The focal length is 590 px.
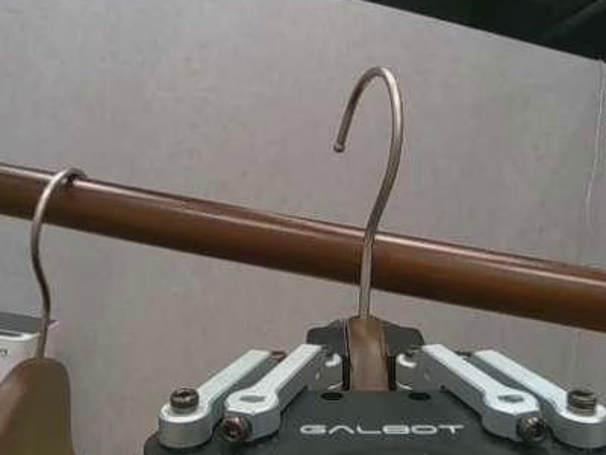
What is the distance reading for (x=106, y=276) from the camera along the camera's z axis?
5.799 ft

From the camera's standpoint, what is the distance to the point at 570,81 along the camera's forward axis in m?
1.546

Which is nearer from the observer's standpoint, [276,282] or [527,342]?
[527,342]

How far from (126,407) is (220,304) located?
1.328 ft

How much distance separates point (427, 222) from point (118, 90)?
0.971 meters

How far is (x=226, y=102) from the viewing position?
1781 mm

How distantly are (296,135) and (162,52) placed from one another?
0.464 meters

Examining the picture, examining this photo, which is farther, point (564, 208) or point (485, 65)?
point (485, 65)

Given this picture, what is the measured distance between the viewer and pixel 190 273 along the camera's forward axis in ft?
5.977

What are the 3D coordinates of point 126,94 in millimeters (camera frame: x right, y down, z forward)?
(-514, -388, 1741)

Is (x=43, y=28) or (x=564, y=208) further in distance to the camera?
(x=43, y=28)

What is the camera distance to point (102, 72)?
171.3cm

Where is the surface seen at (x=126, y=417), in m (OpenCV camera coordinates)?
(-0.517, 0.558, 1.789)

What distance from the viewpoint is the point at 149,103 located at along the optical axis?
1.760m

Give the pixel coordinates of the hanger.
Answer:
[368,351]

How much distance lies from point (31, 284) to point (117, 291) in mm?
234

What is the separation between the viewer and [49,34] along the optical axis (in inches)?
65.89

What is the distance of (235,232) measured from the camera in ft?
0.817
